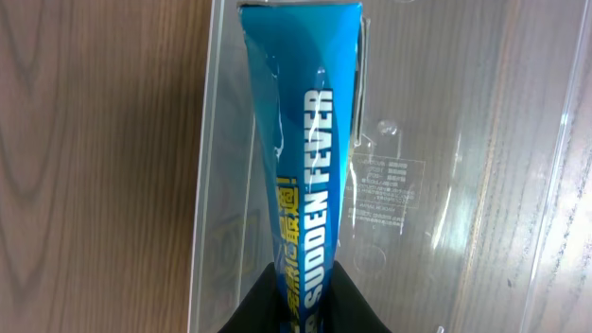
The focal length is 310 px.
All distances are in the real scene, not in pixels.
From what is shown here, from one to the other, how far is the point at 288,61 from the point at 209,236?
0.197 m

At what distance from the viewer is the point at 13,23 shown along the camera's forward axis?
0.871 feet

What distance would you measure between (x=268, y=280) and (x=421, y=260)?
14.1 centimetres

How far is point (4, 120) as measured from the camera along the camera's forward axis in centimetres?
27.4

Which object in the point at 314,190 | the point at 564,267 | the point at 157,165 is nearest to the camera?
the point at 314,190

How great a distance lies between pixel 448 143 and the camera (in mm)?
182

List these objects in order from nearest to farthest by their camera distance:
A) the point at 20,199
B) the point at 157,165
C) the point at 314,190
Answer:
the point at 314,190, the point at 157,165, the point at 20,199

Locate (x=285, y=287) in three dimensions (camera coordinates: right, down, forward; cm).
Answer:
(-0.3, 2.8, 7.0)

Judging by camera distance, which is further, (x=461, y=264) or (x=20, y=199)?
(x=20, y=199)

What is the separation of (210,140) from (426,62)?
151mm

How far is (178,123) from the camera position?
0.748ft

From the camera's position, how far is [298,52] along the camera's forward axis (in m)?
0.053

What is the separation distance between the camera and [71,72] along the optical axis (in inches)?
9.95

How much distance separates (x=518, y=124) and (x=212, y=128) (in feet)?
0.631

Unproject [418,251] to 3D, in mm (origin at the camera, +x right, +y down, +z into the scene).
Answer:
(76, 53, 189)

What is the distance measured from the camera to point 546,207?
0.170 meters

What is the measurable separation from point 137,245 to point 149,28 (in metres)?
0.169

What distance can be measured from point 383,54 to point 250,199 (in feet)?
0.423

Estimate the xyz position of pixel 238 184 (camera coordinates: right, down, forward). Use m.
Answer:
(-0.041, 0.012, 0.218)

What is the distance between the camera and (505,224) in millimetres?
176

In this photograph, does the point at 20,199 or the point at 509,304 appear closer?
the point at 509,304

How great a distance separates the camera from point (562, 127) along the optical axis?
166mm

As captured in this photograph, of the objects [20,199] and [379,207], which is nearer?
[379,207]
